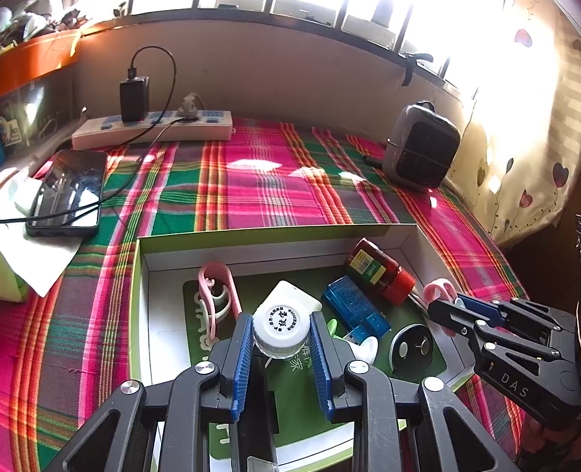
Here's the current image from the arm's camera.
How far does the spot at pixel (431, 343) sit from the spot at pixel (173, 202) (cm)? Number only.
25.1
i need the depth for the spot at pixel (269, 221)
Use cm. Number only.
23.0
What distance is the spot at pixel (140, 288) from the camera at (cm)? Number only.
12.7
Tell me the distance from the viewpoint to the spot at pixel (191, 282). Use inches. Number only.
6.4
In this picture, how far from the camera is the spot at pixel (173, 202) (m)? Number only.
0.215
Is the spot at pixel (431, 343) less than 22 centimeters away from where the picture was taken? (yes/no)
Yes
